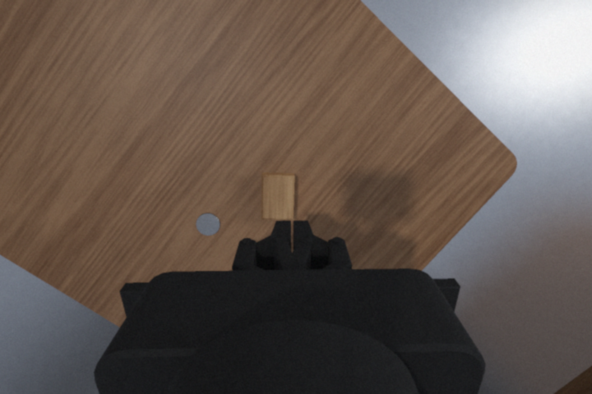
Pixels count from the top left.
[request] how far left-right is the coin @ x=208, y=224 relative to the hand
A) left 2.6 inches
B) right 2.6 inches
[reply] A)
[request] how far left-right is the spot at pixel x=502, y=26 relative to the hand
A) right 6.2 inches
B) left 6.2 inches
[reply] A)
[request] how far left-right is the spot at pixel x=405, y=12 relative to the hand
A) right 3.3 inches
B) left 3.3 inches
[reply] A)
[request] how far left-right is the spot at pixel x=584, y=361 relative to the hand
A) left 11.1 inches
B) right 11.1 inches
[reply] B)
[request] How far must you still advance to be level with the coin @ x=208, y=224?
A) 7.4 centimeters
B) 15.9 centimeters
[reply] A)
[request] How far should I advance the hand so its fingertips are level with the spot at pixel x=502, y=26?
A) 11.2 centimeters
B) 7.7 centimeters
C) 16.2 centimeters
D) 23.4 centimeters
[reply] A)
